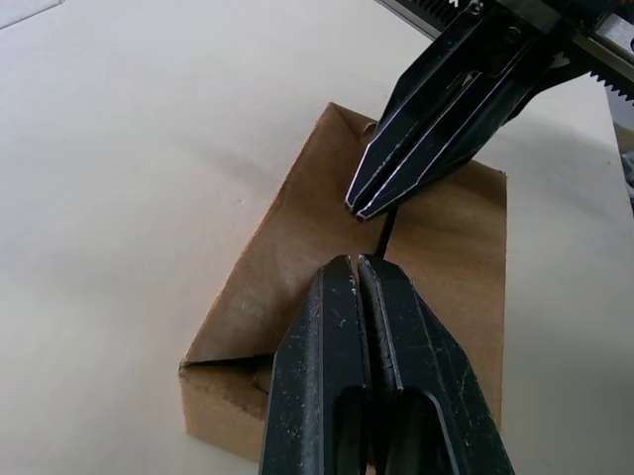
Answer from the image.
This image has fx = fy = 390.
camera range to the box at x=288, y=238:
103 millimeters
camera range to the spot at pixel x=295, y=347:
65 millimeters
camera range to the spot at pixel x=470, y=205:
117 millimeters
camera range to the spot at pixel x=63, y=372:
113 millimeters
camera range to the spot at pixel x=264, y=123:
206 millimeters
